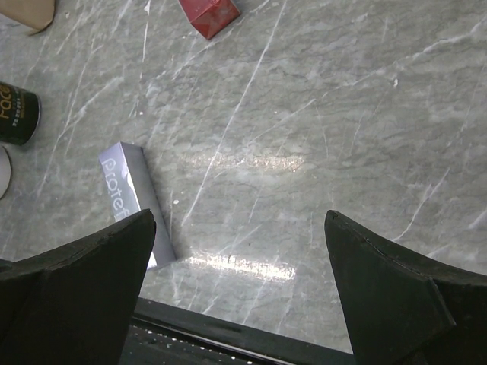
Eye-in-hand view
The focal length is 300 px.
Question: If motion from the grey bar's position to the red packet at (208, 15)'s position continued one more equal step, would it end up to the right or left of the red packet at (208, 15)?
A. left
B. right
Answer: B

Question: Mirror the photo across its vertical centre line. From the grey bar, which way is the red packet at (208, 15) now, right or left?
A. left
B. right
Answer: A

